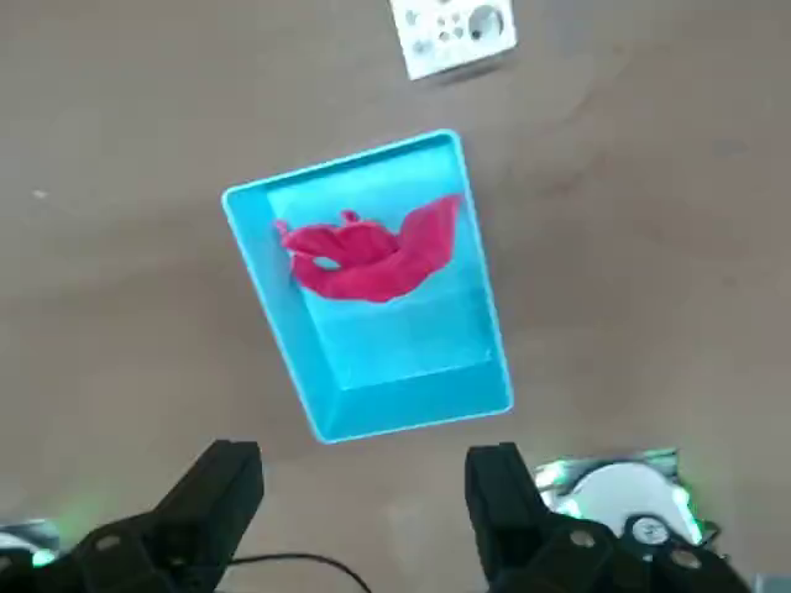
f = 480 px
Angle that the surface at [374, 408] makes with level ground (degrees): 87
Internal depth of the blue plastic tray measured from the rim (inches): 3.8
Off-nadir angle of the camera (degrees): 23
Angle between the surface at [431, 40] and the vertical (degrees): 89
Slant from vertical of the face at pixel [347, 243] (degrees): 76
